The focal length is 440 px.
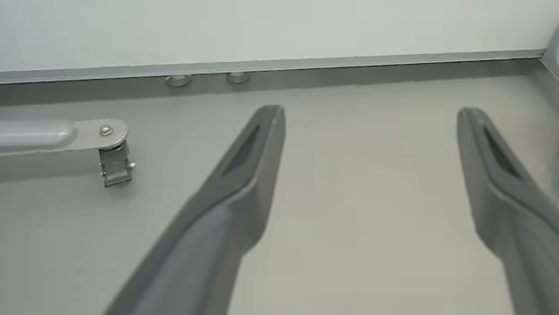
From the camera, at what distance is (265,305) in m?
0.520

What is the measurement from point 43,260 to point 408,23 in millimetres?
572

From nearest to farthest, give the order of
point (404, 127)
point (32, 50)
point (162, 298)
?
point (162, 298), point (32, 50), point (404, 127)

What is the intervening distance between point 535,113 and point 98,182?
2.313ft

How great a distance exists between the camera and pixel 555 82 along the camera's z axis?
0.765m

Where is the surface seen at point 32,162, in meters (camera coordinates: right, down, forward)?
(-0.323, 0.004, 0.638)

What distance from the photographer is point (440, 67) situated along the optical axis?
30.88 inches

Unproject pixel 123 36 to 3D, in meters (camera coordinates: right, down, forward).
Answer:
(-0.207, -0.164, 0.608)

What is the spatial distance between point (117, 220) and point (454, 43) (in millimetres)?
567

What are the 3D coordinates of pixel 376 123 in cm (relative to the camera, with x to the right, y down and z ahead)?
(15.8, -5.4, 69.3)

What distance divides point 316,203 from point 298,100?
0.647ft

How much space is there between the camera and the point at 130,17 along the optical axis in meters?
0.585

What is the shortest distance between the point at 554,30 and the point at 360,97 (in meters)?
0.376

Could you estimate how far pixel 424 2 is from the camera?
0.613 m

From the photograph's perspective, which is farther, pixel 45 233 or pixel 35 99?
pixel 35 99

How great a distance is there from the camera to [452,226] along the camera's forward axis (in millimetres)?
577

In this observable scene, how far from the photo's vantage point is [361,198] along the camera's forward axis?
1.985 feet

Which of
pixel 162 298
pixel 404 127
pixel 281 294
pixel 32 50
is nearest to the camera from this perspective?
pixel 162 298

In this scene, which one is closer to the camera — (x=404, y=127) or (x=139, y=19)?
(x=139, y=19)

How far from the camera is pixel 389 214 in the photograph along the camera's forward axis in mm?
590

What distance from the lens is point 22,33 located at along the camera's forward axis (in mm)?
586

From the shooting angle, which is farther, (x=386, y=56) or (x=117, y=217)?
(x=386, y=56)

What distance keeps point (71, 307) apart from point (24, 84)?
385 mm
